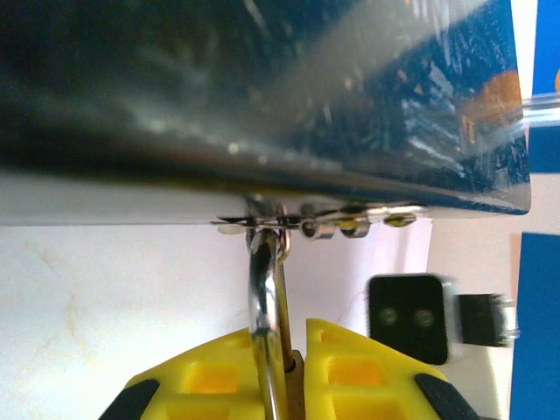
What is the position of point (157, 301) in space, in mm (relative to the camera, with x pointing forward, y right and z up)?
(150, -54, -41)

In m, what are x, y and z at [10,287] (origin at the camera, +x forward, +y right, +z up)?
(0.106, -0.084, -0.025)

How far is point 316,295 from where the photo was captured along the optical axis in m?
0.266

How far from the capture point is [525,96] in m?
0.625

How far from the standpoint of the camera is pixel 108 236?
0.427 feet

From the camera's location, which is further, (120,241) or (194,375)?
(120,241)

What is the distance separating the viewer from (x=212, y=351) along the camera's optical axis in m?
0.073

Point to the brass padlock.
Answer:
(298, 389)

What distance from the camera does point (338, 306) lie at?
29.8 centimetres

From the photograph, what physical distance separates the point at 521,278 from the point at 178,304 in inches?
23.55

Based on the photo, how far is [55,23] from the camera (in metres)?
0.031

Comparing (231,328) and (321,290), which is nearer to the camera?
(231,328)

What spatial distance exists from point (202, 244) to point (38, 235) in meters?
0.071

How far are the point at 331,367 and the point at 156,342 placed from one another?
0.107 m

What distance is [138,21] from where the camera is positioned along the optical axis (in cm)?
3.5

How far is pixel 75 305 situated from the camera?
122 millimetres

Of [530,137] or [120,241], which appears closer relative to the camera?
[120,241]

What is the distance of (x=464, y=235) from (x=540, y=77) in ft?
0.972
